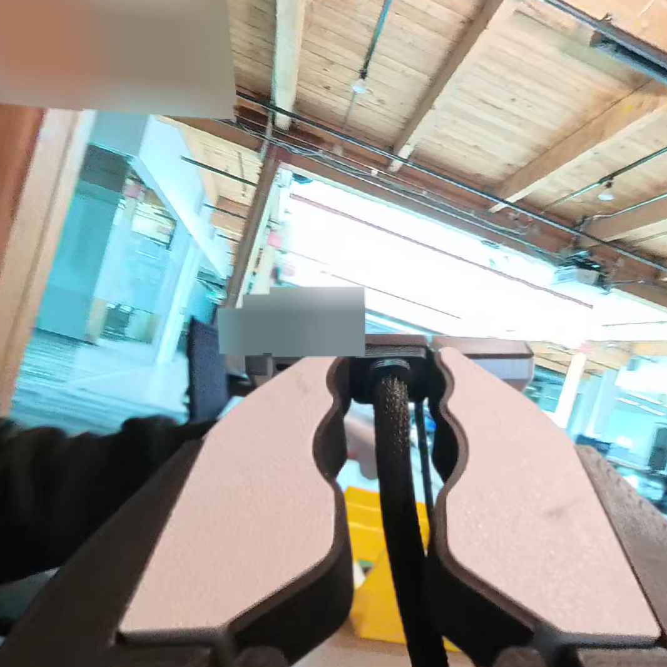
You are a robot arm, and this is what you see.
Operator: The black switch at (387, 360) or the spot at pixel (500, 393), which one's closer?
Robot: The nearer one is the spot at pixel (500, 393).
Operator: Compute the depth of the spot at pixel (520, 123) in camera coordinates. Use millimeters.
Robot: Depth: 4430 millimeters.
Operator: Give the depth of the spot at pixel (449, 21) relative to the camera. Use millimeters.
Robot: Approximately 3620 millimeters.
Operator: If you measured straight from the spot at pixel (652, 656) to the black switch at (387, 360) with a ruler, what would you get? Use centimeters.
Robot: 8.3 centimeters or so.
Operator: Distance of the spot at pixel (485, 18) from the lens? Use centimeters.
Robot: The spot at pixel (485, 18) sits about 324.0 centimeters away.
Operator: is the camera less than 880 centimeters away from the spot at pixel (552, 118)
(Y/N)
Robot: Y
